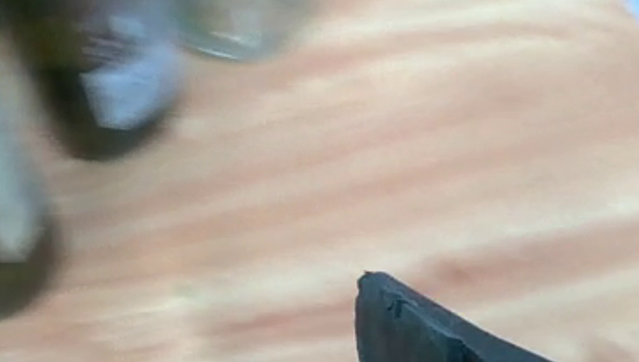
Prompt: From where this photo was taken, how far away is the spot at pixel (x=414, y=84)?
Response: Depth: 41.2cm.

Prompt: What depth would a depth sensor at the camera report for the spot at pixel (x=313, y=4)?
Response: The camera is 43.0cm from the spot at pixel (x=313, y=4).

Prompt: Tell me how far into the scene the spot at pixel (x=583, y=39) sits, measured from the camera.
Response: Approximately 43.2cm.

Prompt: depth check: the spot at pixel (x=528, y=45) beyond the spot at pixel (x=531, y=339)?
Response: yes

Prompt: Could you estimate how far the spot at pixel (x=341, y=59) is from the camera?
Response: I'd say 41.6cm.

